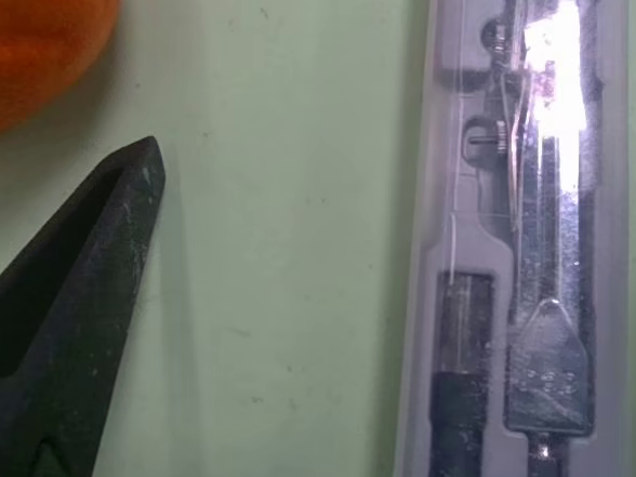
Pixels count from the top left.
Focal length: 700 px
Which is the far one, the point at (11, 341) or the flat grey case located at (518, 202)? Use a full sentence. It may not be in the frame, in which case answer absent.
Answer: Of the point at (11, 341) and the flat grey case located at (518, 202), the one sitting further away is the flat grey case located at (518, 202).
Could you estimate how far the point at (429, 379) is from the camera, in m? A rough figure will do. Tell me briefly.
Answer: The depth of the point at (429, 379) is 0.11 metres.
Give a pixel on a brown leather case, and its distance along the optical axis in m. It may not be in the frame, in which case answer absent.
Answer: absent
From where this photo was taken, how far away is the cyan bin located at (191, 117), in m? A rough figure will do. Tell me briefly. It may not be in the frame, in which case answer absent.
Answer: absent
